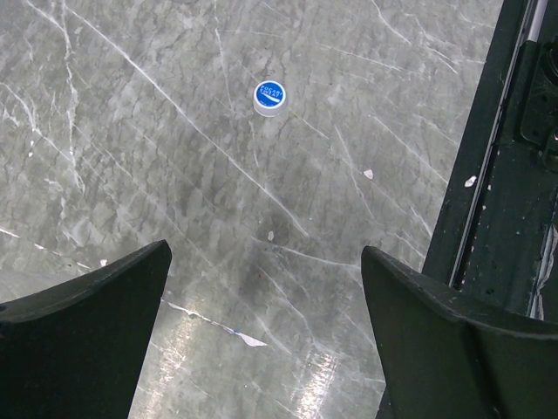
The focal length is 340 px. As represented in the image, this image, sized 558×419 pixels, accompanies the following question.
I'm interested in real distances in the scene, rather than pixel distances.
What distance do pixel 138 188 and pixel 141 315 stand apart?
19.9cm

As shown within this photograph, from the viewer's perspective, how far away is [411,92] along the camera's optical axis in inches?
13.10

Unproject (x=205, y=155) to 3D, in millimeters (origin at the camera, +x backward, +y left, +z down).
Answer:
(-309, 66, -50)

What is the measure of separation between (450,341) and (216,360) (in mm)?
232

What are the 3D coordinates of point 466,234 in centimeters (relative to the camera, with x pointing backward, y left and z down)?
(-30.9, -17.1, 2.1)

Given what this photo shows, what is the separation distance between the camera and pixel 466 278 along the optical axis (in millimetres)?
295

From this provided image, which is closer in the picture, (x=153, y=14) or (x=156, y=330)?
(x=156, y=330)

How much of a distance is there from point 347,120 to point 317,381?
23.0 centimetres

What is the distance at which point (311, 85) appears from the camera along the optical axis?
12.95 inches

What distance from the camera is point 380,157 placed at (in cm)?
31.6

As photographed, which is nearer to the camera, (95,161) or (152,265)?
(152,265)

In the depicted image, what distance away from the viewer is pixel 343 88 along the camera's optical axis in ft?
1.082

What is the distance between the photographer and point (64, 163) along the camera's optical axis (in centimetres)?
30.1

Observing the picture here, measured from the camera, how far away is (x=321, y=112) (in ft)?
1.061

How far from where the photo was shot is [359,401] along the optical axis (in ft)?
0.889

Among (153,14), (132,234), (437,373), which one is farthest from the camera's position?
(153,14)

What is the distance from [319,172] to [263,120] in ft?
0.236

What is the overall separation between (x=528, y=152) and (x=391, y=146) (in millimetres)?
133

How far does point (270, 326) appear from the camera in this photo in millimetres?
280

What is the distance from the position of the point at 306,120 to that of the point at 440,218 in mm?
153

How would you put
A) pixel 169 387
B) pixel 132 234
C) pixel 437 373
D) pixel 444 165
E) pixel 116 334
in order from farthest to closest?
pixel 444 165 > pixel 132 234 > pixel 169 387 > pixel 116 334 > pixel 437 373

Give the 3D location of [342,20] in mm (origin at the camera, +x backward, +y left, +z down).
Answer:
(-347, -66, -196)

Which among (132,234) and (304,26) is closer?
(132,234)
